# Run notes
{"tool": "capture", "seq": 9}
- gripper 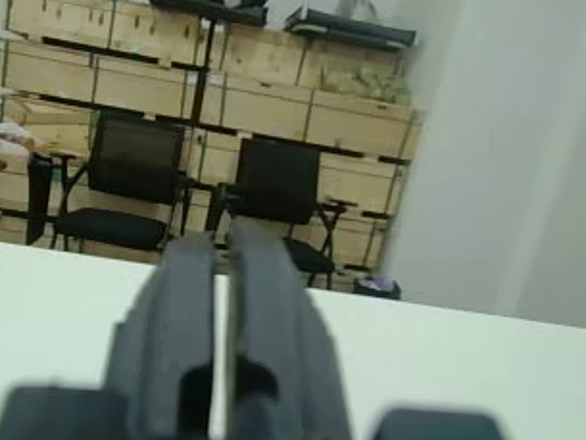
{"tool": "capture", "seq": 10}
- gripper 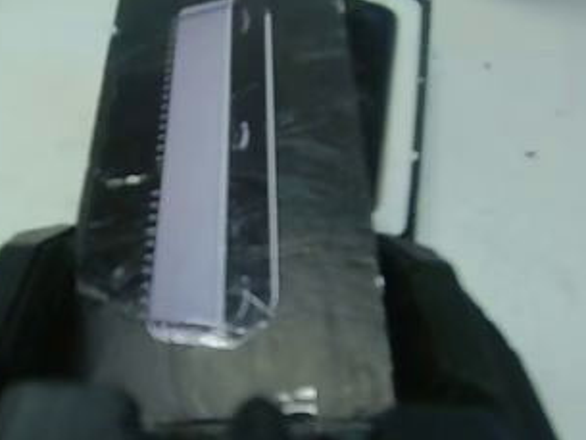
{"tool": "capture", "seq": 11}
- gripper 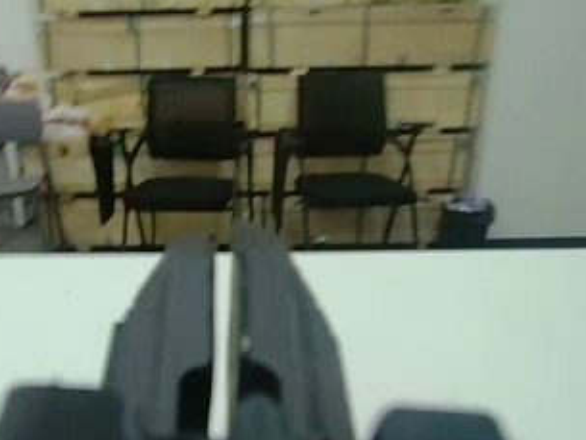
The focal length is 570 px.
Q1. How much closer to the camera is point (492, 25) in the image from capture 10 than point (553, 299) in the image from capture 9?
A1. 284 cm

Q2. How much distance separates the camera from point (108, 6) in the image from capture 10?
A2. About 21 cm

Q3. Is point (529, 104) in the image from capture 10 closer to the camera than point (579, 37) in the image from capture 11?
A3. Yes

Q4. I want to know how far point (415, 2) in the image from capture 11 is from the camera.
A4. About 283 cm

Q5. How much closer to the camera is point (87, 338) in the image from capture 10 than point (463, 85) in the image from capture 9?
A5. 285 cm

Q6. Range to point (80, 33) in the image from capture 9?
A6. About 263 cm

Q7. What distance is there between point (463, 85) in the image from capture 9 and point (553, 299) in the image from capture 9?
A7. About 118 cm

